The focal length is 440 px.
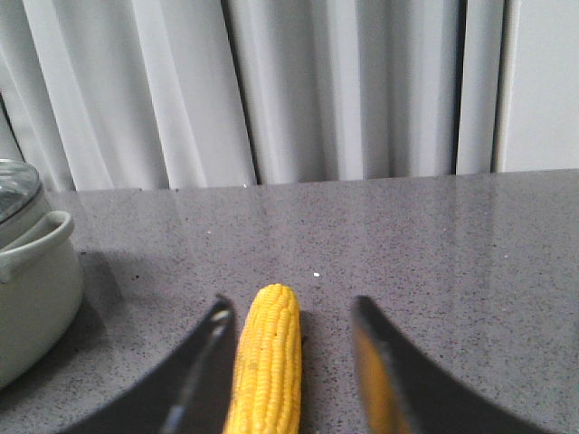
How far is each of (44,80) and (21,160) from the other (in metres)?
0.170

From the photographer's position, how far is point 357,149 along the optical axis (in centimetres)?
67.7

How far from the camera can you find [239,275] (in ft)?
1.592

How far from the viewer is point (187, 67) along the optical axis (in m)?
0.633

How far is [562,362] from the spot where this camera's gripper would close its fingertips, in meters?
0.305

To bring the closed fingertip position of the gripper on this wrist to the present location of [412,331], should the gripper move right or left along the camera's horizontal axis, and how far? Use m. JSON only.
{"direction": "right", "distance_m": 0.101}

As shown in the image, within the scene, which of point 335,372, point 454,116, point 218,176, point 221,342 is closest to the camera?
point 221,342

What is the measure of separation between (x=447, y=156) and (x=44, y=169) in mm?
690

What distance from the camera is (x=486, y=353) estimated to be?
1.144ft

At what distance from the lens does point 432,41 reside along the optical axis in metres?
0.596

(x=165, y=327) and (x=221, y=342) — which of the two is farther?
(x=165, y=327)

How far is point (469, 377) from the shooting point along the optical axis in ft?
1.083

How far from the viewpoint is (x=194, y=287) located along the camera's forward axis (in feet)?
1.559

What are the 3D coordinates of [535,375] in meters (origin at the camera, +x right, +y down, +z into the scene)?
(0.176, 0.122, 0.325)

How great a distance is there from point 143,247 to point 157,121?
0.226 m

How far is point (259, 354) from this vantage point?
31.0 cm

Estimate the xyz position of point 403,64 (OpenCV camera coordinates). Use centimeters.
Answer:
(15.6, -20.3, 63.1)

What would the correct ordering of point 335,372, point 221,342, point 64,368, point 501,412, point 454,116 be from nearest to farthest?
1. point 501,412
2. point 221,342
3. point 335,372
4. point 64,368
5. point 454,116

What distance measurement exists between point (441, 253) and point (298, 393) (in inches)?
9.87

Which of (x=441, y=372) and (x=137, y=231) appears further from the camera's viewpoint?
(x=137, y=231)

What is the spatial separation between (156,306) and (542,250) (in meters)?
0.401

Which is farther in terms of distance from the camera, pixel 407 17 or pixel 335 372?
pixel 407 17

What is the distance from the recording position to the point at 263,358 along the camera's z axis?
30.5 centimetres

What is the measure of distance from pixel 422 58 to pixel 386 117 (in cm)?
9.8

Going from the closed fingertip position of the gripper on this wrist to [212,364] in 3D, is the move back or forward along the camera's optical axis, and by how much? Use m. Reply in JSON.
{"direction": "back", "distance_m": 0.028}

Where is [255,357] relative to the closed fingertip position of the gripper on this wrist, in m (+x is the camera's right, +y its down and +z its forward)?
(-0.027, 0.072, 0.190)

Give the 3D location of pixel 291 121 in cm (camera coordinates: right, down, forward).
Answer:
(-0.2, -13.1, 67.3)
